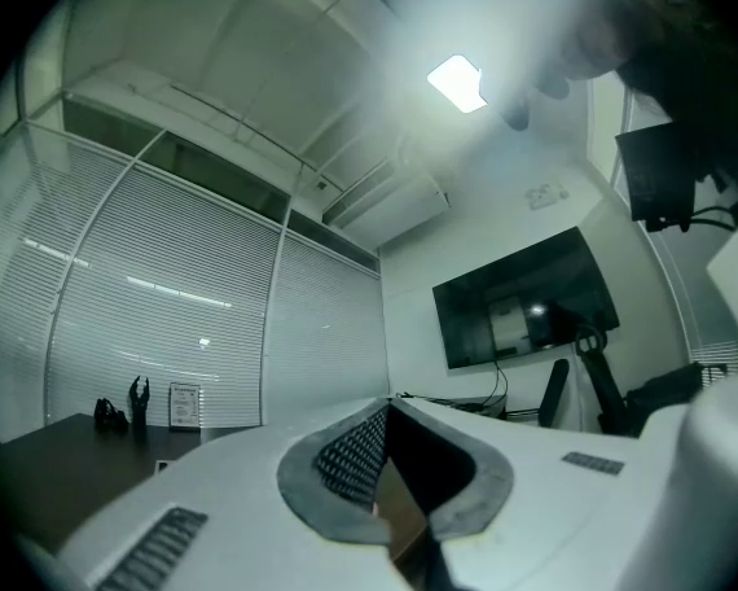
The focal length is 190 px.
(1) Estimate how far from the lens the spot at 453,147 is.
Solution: About 1.86 metres.
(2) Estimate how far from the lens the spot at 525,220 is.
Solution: About 1.52 metres.
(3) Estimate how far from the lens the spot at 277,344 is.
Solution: About 1.31 metres.
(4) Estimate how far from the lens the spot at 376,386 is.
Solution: About 1.84 metres.
